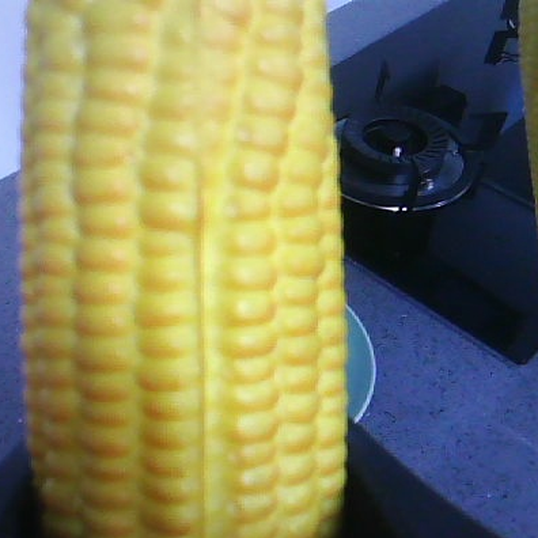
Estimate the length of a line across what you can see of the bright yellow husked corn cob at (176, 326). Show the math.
Physical size ≈ 4.6 cm
Opposite edges: (23, 326), (345, 326)
Size in the image = 345 − 23 = 322 px
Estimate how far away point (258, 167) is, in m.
0.09
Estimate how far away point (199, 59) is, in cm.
8.2
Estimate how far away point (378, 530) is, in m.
0.09
